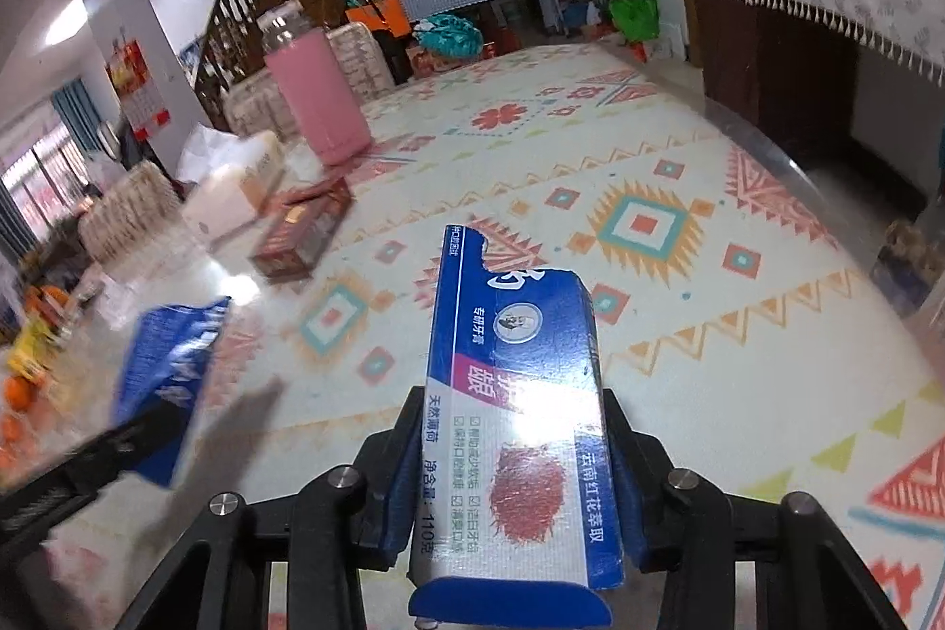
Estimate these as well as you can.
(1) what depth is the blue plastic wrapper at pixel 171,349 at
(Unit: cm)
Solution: Around 15.3 centimetres.
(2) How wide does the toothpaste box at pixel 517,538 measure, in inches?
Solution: 1.7 inches, roughly.
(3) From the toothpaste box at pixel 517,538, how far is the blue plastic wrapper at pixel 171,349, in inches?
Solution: Around 7.3 inches, point to point.
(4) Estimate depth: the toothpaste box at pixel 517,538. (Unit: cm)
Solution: Estimated at 7.7 centimetres.
